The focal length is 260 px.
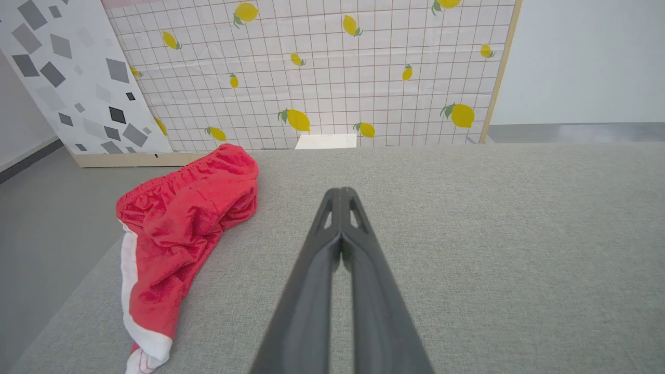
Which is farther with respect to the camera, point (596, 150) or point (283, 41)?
point (283, 41)

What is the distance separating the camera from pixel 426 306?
208 millimetres

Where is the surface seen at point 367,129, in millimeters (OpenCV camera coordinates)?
(135, -176, 951)

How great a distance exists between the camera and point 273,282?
0.238 m

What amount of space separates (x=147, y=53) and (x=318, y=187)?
2.966 ft

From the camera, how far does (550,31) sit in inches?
34.08

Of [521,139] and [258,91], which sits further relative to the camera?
[521,139]

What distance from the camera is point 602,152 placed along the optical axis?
0.380 meters

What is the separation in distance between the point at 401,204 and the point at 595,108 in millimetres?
1273

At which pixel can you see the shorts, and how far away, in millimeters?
(181, 223), 246 millimeters

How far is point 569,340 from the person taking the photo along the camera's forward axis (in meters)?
0.178

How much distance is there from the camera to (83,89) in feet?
3.107

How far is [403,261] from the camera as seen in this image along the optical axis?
9.58 inches

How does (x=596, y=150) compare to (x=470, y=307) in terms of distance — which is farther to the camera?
(x=596, y=150)

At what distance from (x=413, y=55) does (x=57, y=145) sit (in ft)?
6.670

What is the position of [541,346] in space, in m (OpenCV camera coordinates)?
(0.156, 0.127, 0.177)

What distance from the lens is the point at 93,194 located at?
40.99 inches

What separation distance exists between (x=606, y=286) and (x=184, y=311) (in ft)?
1.231
